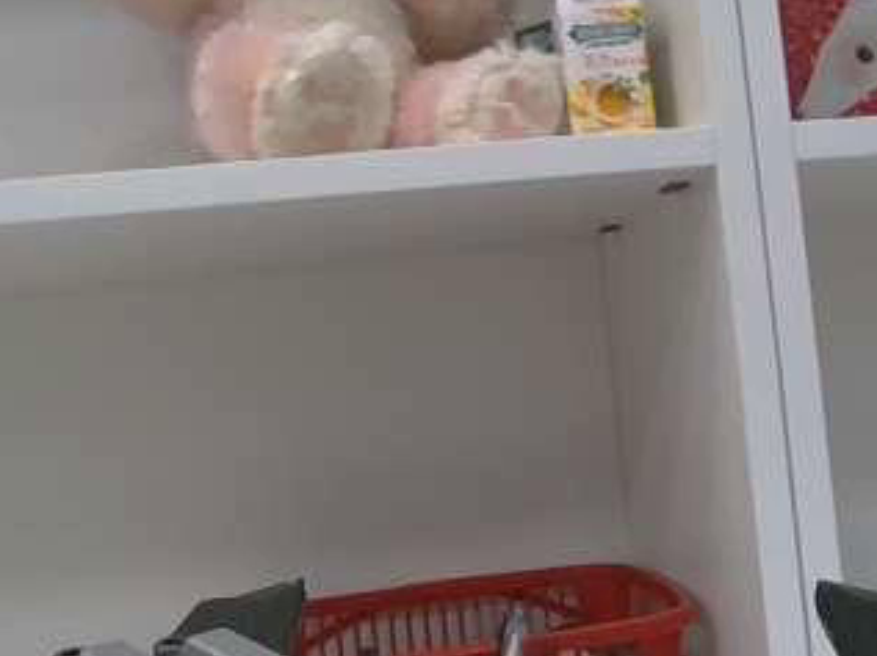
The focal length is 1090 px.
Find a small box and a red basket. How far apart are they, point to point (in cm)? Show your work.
Small box: at (598, 20), depth ≈ 51.7 cm
Red basket: at (457, 621), depth ≈ 68.3 cm
Offset across the image ≈ 33.7 cm
Depth offset = 68.3 - 51.7 = 16.6 cm
Straight-line distance = sqrt(offset across the image^2 + depth offset^2) = sqrt(33.7^2 + 16.6^2) = 37.6 cm
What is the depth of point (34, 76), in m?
0.667
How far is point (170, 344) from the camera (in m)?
0.674
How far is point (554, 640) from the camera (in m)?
0.519
